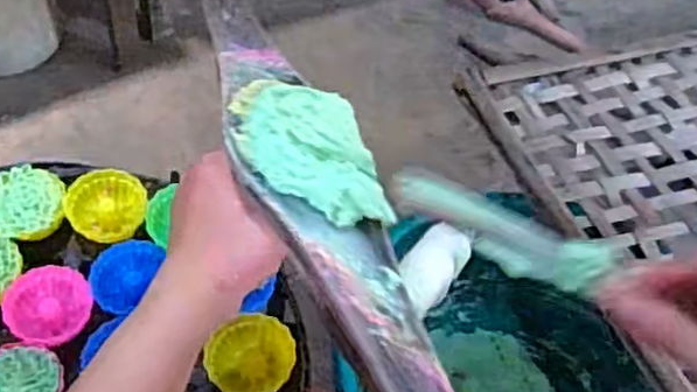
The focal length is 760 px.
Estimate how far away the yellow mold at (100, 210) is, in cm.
59.6
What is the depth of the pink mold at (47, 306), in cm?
54.8
